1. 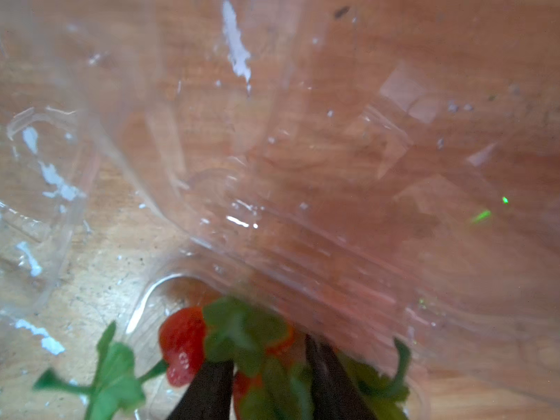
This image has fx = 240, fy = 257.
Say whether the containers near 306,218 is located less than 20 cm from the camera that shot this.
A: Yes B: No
A: Yes
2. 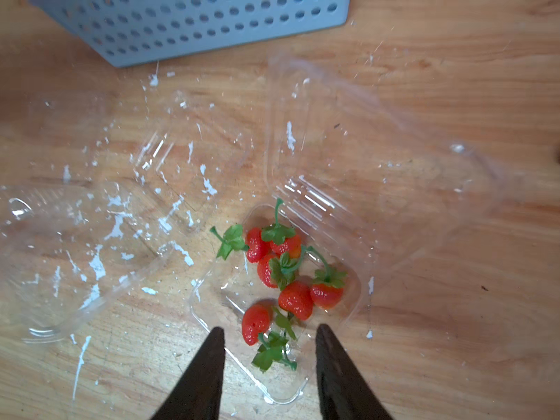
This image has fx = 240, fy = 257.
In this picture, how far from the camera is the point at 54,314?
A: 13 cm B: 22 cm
B: 22 cm
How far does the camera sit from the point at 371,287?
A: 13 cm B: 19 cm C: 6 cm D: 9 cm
B: 19 cm
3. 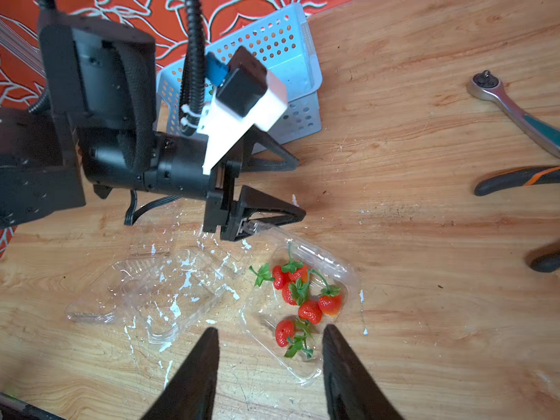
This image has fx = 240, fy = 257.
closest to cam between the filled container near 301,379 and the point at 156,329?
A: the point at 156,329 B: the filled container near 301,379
B: the filled container near 301,379
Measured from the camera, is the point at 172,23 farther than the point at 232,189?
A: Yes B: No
A: Yes
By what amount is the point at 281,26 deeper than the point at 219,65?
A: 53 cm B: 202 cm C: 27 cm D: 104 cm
C: 27 cm
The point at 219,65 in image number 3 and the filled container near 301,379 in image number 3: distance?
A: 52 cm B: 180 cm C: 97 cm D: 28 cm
D: 28 cm
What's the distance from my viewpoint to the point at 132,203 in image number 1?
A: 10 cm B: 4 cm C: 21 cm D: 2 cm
A: 10 cm
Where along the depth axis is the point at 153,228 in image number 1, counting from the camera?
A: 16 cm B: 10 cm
B: 10 cm
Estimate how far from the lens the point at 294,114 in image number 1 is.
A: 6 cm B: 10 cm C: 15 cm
B: 10 cm
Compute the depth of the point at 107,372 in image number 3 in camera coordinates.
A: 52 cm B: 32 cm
B: 32 cm
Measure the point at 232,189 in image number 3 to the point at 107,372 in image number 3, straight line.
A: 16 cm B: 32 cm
B: 32 cm
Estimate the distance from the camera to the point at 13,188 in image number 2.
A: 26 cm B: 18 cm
A: 26 cm
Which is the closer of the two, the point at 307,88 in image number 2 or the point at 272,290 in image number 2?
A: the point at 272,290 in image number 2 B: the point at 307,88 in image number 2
A: the point at 272,290 in image number 2
